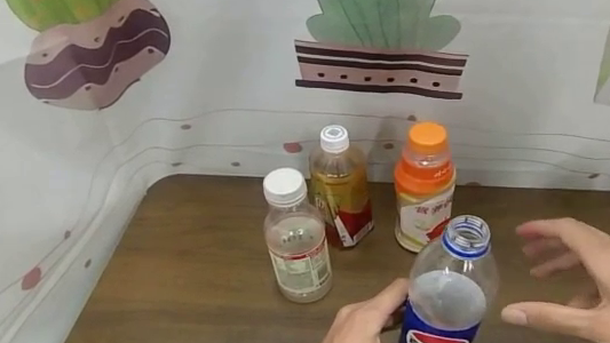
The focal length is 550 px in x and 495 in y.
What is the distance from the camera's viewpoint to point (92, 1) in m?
0.526

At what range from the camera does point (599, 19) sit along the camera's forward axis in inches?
19.71

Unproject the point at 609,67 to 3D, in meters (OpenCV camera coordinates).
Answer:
(0.322, -0.122, 0.546)

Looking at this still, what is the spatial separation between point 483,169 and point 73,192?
19.68 inches

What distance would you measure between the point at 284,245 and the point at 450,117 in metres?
0.255

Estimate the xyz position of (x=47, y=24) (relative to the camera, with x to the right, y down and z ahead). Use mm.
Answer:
(-240, -154, 527)

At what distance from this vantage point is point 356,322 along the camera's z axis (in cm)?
42.4

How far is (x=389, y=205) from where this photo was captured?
727mm

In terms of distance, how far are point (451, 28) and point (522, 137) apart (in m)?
0.200

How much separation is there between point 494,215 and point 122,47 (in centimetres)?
56.4

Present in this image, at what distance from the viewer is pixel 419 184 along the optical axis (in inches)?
23.05

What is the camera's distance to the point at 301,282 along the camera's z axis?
0.608 metres

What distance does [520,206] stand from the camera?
778 millimetres

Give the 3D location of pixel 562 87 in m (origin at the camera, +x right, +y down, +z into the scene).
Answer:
(0.284, -0.102, 0.577)

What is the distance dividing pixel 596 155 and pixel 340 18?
0.376 m

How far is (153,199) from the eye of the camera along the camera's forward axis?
31.20 inches

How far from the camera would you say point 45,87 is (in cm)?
56.7
